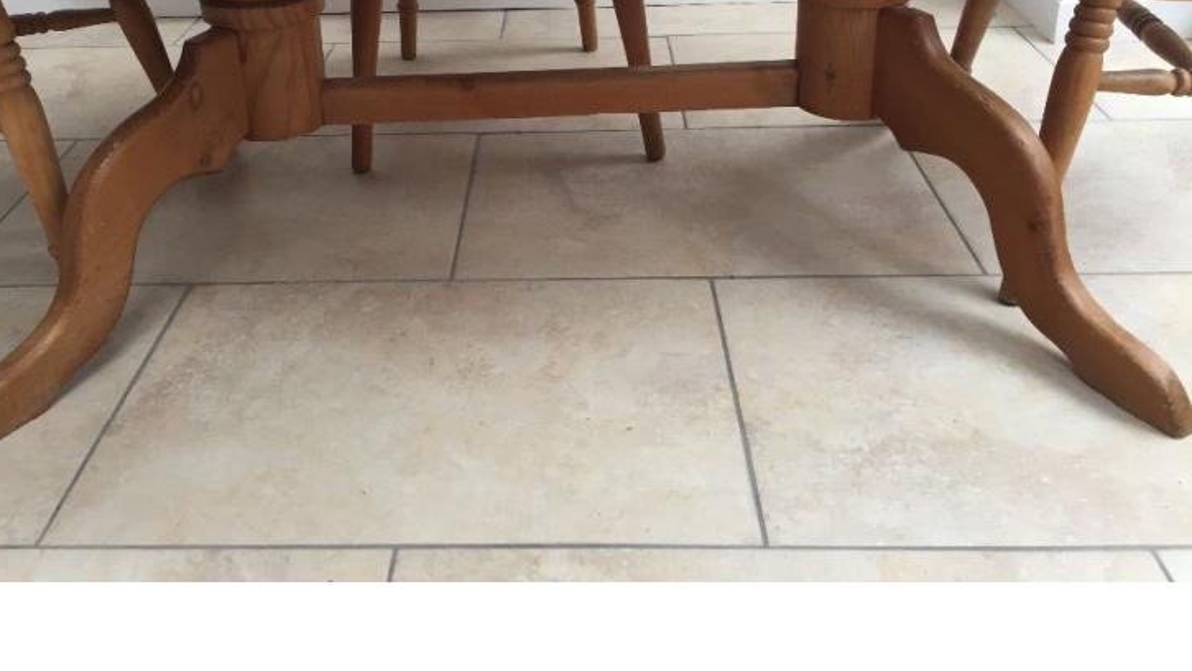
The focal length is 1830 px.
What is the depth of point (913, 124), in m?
1.93
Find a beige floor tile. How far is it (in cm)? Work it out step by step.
Pixel: (775, 568)
Edge pixels: (400, 568), (1163, 574)
Size in pixels = √((1163 − 400)² + (574 − 568)²) = 763 px
Actual size ≈ 65.7 cm
Distance = focal length × actual size / size in pixels = 1830 × 65.7 / 763 = 157.6 cm
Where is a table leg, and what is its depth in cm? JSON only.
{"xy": [214, 61], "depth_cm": 191.3}
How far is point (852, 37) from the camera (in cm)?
195.5
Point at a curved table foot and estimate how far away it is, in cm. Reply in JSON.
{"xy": [110, 237], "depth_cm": 182.3}
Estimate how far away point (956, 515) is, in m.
1.62
